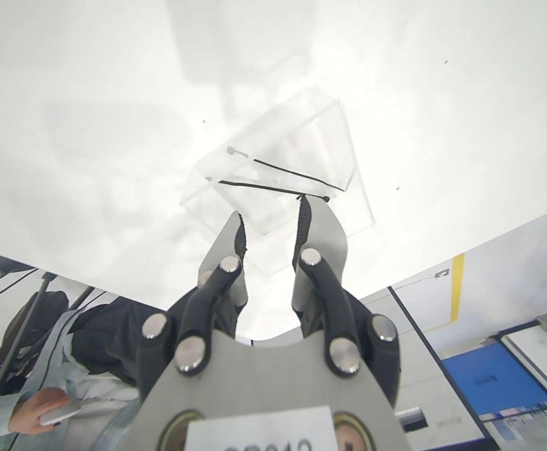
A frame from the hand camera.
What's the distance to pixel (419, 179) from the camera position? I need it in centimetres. 17.9 centimetres
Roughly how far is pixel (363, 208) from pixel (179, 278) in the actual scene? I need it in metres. 0.198 metres
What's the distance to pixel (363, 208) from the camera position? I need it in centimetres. 19.3 centimetres
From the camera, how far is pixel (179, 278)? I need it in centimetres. 21.1 centimetres
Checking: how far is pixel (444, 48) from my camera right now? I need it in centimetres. 11.4 centimetres
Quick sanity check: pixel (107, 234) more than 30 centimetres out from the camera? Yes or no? No
